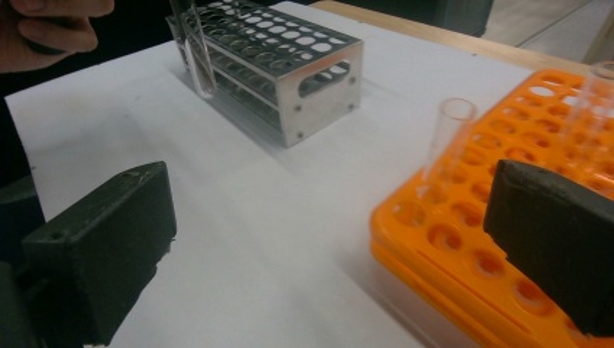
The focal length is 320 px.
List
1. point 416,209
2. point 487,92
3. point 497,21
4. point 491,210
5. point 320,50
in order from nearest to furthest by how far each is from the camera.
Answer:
1. point 491,210
2. point 416,209
3. point 320,50
4. point 487,92
5. point 497,21

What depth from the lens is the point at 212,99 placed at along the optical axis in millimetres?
383

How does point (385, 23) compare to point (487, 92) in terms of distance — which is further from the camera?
point (385, 23)

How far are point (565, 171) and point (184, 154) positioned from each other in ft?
1.001

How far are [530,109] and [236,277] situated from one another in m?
0.250

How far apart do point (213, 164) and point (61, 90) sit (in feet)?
0.988

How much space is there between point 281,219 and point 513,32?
2441mm

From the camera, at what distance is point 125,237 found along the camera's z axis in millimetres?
65

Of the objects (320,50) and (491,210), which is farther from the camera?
(320,50)

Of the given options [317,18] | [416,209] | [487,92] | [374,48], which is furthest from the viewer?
[317,18]

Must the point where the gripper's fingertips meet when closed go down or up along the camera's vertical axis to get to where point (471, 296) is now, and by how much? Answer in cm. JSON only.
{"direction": "down", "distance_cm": 5.0}

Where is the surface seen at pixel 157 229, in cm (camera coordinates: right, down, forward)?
(-3.6, 1.4, 7.6)

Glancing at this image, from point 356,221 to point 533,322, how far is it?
0.406 feet

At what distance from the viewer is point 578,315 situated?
6.4cm

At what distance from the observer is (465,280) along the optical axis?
5.86 inches

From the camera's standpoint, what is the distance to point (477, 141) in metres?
0.220

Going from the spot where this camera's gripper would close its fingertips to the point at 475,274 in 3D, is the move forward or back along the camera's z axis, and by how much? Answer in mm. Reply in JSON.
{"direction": "forward", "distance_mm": 38}

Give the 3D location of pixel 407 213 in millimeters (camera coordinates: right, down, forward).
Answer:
(58, 23, 181)

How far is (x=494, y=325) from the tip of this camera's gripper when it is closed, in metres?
0.100

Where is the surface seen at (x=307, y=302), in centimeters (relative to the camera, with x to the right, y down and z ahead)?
(0.1, 8.1, 19.7)

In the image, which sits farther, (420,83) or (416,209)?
(420,83)

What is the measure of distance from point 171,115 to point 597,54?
1.602 m

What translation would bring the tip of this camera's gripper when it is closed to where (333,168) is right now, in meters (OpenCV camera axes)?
(0.015, -0.011, 0.169)

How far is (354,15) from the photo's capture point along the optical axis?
60.8 centimetres

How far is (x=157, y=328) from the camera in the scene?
19.2cm

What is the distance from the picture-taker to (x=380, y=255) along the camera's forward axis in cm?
19.4

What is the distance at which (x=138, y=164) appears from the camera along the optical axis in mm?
306
